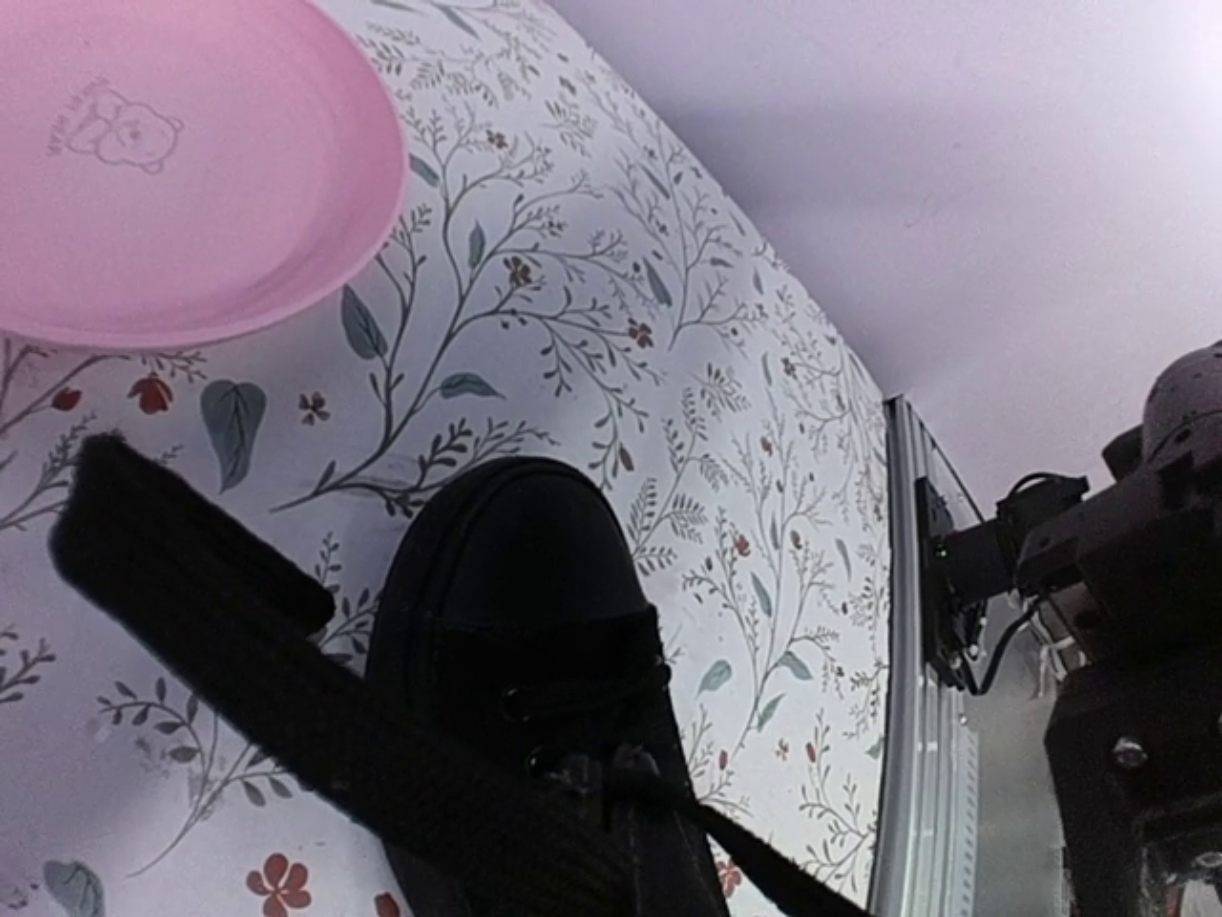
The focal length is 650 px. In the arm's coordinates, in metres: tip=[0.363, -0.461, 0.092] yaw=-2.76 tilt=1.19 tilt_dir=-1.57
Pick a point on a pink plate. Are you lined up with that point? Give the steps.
Pink plate: pixel (201, 151)
Spot straight below the gripper: (380, 788)
Gap right in the picture: about -0.113 m
Gap up in the picture: about 0.172 m
Picture right, in the arm's axes = (cos(yaw), sin(yaw)) = (cos(-2.76), sin(-2.76)) = (-0.928, -0.372)
Picture up, in the arm's axes = (-sin(yaw), cos(yaw)) = (0.372, -0.928)
Move = gap right * picture right + gap up * picture up = -0.113 * (-0.928, -0.372) + 0.172 * (0.372, -0.928) = (0.169, -0.118) m
Target = tip + move = (0.363, -0.461) + (0.169, -0.118) = (0.532, -0.579) m
Distance to move = sqrt(0.169^2 + (-0.118)^2) = 0.206 m
Lined up (within 0.02 m)? 0.206 >= 0.02, so no
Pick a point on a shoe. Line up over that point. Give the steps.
Shoe: pixel (506, 749)
Spot straight below the gripper: (380, 788)
Gap right in the picture: about 0.015 m
Gap up in the picture: about 0.011 m
Picture right, in the arm's axes = (cos(yaw), sin(yaw)) = (cos(-2.76), sin(-2.76)) = (-0.928, -0.372)
Picture up, in the arm's axes = (-sin(yaw), cos(yaw)) = (0.372, -0.928)
Move = gap right * picture right + gap up * picture up = 0.015 * (-0.928, -0.372) + 0.011 * (0.372, -0.928) = (-0.010, -0.016) m
Target = tip + move = (0.363, -0.461) + (-0.010, -0.016) = (0.353, -0.477) m
Distance to move = sqrt((-0.010)^2 + (-0.016)^2) = 0.019 m
Lined up before the move (within 0.02 m)? 0.019 < 0.02, so yes
